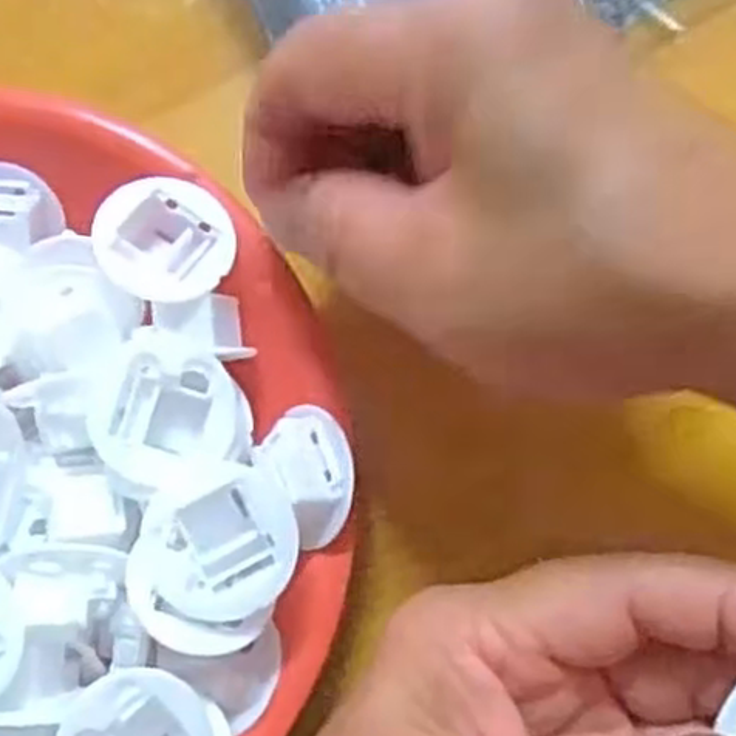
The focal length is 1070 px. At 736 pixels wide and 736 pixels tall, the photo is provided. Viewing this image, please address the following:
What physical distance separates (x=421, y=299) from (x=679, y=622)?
81 mm

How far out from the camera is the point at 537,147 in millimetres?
175

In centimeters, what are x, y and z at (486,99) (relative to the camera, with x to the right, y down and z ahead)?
(1.9, -4.3, 17.8)

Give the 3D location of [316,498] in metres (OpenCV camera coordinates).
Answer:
(-0.012, 0.029, 0.235)

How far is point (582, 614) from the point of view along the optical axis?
0.21 meters

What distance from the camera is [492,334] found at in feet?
0.62

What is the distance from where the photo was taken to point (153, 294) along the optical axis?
0.25 m

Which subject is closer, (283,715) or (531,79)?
(531,79)

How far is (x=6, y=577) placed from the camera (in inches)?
8.95

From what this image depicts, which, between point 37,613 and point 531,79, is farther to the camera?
point 37,613

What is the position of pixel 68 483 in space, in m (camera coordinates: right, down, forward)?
(-0.068, 0.026, 0.239)

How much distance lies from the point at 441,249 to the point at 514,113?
25 millimetres

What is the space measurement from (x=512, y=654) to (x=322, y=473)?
0.06 metres

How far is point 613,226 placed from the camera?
174mm

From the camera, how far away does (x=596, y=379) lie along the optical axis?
0.611 ft

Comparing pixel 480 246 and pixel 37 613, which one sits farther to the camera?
pixel 37 613

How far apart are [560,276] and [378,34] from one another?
5.5 cm

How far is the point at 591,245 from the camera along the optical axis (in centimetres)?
17.5

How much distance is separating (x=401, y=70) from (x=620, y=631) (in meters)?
0.11

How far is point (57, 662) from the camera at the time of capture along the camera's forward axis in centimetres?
24.0
